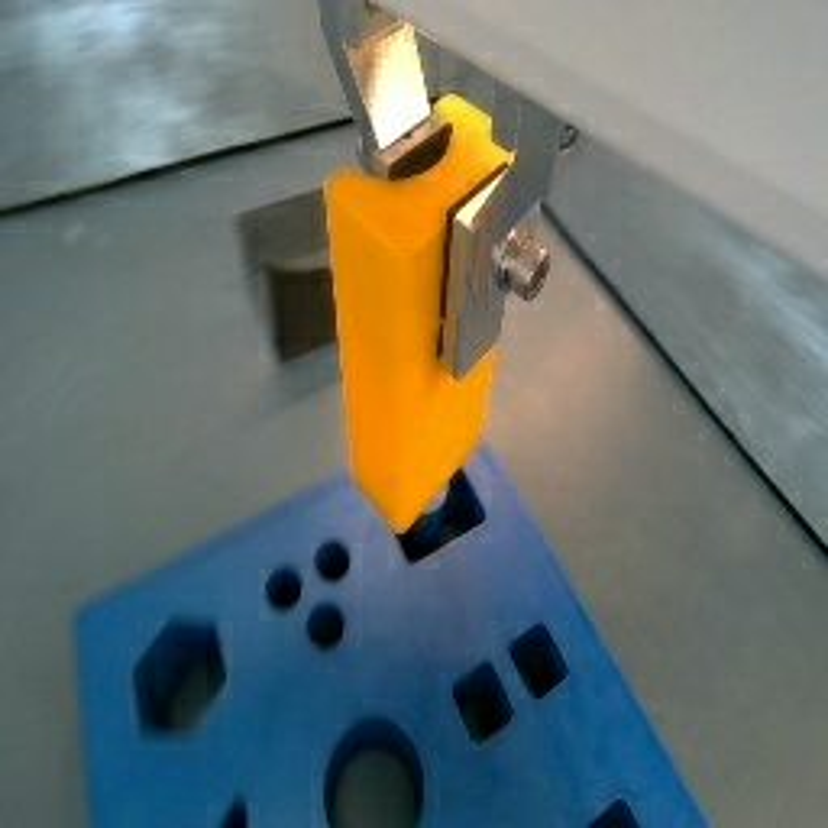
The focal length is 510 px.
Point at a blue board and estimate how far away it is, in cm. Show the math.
Position in the image: (244, 713)
Opposite edges: (79, 638), (596, 638)
Apparent size = 596 - 79 = 517 px
Actual size ~ 24.9 cm
Depth = focal length * actual size / apparent size = 510 * 24.9 / 517 = 24.6 cm
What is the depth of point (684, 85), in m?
0.060
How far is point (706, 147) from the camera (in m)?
0.061
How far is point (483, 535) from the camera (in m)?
0.276
